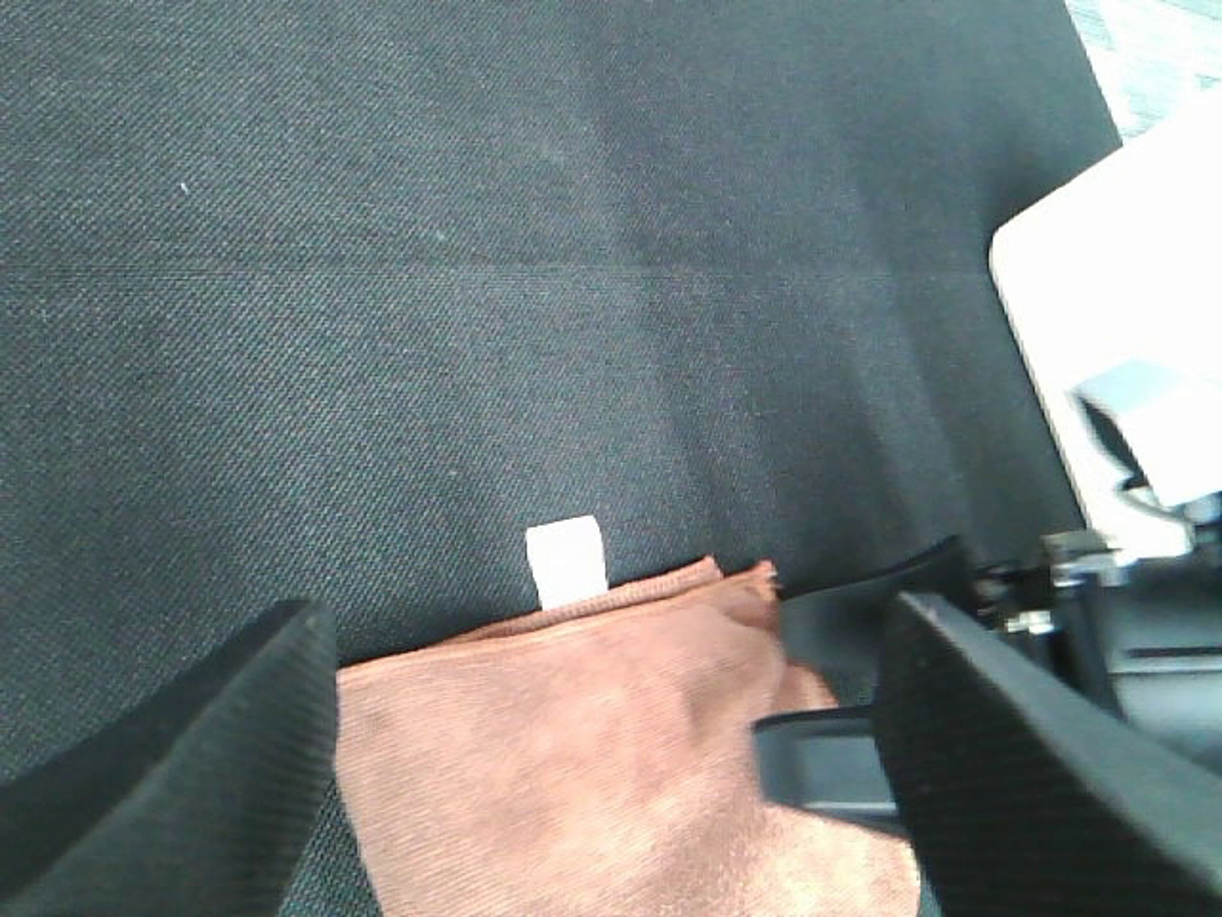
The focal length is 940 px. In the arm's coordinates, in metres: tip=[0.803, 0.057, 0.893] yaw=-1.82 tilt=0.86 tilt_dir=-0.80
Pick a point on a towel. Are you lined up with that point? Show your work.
Towel: pixel (594, 765)
Where the gripper would land if lowered vertically: (266, 709)
Offset right in the picture ≈ 0.104 m
Offset up in the picture ≈ -0.014 m
Picture right, in the arm's axes = (cos(yaw), sin(yaw)) = (cos(-1.82), sin(-1.82)) = (-0.247, -0.969)
Picture up, in the arm's axes = (-sin(yaw), cos(yaw)) = (0.969, -0.247)
Move = offset right × picture right + offset up × picture up = 0.104 × (-0.247, -0.969) + (-0.014) × (0.969, -0.247) = (-0.039, -0.097) m
New position = tip + move = (0.803, 0.057) + (-0.039, -0.097) = (0.764, -0.040) m
Distance to move = √((-0.039)² + (-0.097)²) = 0.105 m
Lined up (within 0.02 m)? 0.105 ≥ 0.02, so no
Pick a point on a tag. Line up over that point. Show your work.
Tag: pixel (566, 558)
Where the gripper would land if lowered vertically: (266, 709)
Offset right in the picture ≈ 0.091 m
Offset up in the picture ≈ 0.051 m
Picture right, in the arm's axes = (cos(yaw), sin(yaw)) = (cos(-1.82), sin(-1.82)) = (-0.247, -0.969)
Picture up, in the arm's axes = (-sin(yaw), cos(yaw)) = (0.969, -0.247)
Move = offset right × picture right + offset up × picture up = 0.091 × (-0.247, -0.969) + 0.051 × (0.969, -0.247) = (0.027, -0.101) m
New position = tip + move = (0.803, 0.057) + (0.027, -0.101) = (0.830, -0.044) m
Distance to move = √(0.027² + (-0.101)²) = 0.105 m
Lined up to begin with (within 0.02 m)? 0.105 ≥ 0.02, so no
